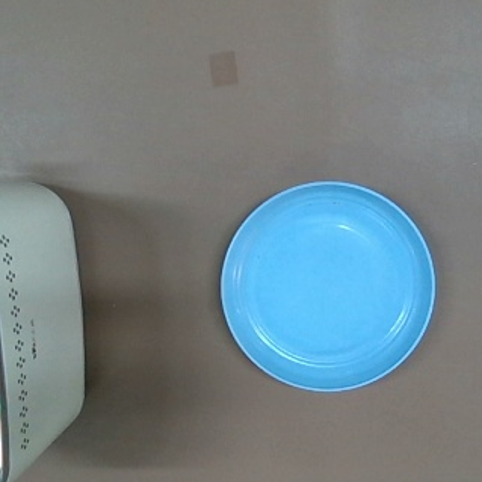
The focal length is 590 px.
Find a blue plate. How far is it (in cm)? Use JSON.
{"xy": [328, 266], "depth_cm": 55.8}
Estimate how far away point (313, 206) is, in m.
0.547
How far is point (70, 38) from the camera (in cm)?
54.5
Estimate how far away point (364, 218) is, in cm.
54.7
